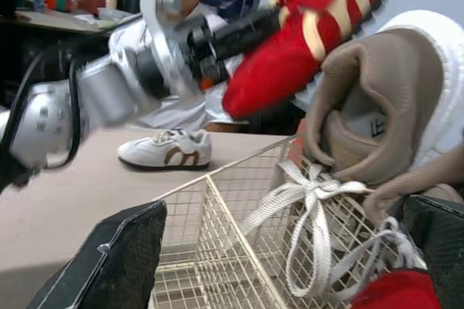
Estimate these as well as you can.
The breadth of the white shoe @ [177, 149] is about 6.4cm.
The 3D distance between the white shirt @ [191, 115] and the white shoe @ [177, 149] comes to 40.2cm.
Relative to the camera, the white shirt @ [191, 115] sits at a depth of 92.5cm.
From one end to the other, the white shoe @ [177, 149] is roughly 14.8cm.
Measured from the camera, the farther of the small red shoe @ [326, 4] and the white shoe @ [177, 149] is the white shoe.
